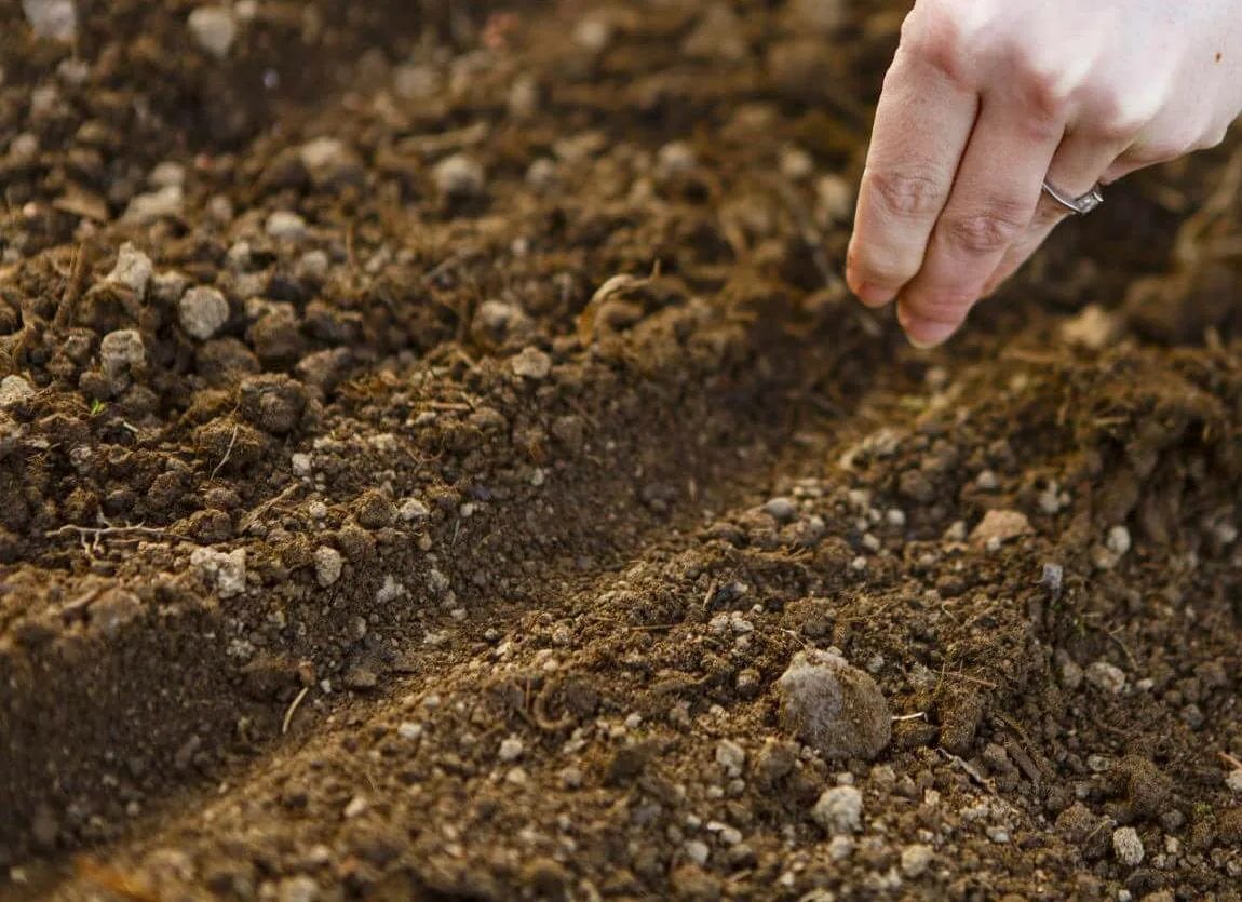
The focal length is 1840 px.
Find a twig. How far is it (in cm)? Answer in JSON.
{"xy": [106, 530], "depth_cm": 37.1}
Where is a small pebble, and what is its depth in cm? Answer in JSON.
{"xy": [834, 705], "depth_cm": 37.3}
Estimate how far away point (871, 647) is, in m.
0.392
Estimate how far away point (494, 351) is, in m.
0.427
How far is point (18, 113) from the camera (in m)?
0.445
